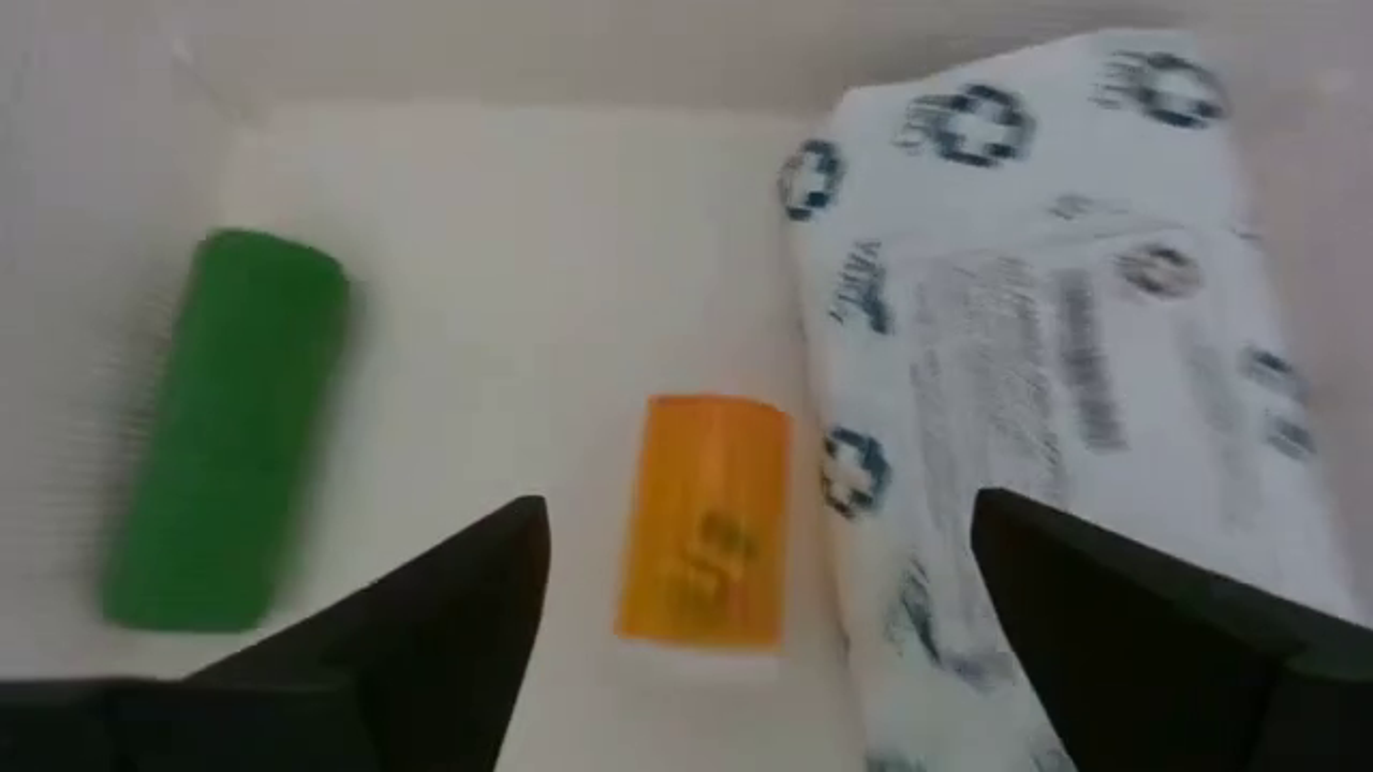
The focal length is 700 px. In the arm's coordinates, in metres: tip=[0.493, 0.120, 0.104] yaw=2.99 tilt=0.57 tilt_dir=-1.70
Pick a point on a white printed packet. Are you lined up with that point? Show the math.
White printed packet: at (1054, 367)
Where the gripper would land: (732, 528)
Offset right in the picture ≈ 0.072 m
Offset up in the picture ≈ 0.035 m
Picture right, in the arm's axes = (cos(yaw), sin(yaw)) = (cos(2.99), sin(2.99)) = (-0.989, 0.151)
Picture up, in the arm's axes = (-sin(yaw), cos(yaw)) = (-0.151, -0.989)
Move = offset right × picture right + offset up × picture up = 0.072 × (-0.989, 0.151) + 0.035 × (-0.151, -0.989) = (-0.076, -0.024) m
New position = tip + move = (0.493, 0.120) + (-0.076, -0.024) = (0.417, 0.096) m
Distance to move = √((-0.076)² + (-0.024)²) = 0.080 m
Lined up (within 0.02 m)? 0.080 ≥ 0.02, so no
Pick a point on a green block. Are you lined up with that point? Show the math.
Green block: at (226, 429)
Where the gripper would land: (732, 528)
Offset right in the picture ≈ -0.145 m
Offset up in the picture ≈ 0.027 m
Picture right, in the arm's axes = (cos(yaw), sin(yaw)) = (cos(2.99), sin(2.99)) = (-0.989, 0.151)
Picture up, in the arm's axes = (-sin(yaw), cos(yaw)) = (-0.151, -0.989)
Move = offset right × picture right + offset up × picture up = -0.145 × (-0.989, 0.151) + 0.027 × (-0.151, -0.989) = (0.139, -0.049) m
New position = tip + move = (0.493, 0.120) + (0.139, -0.049) = (0.632, 0.071) m
Distance to move = √(0.139² + (-0.049)²) = 0.147 m
Lined up (within 0.02 m)? 0.147 ≥ 0.02, so no
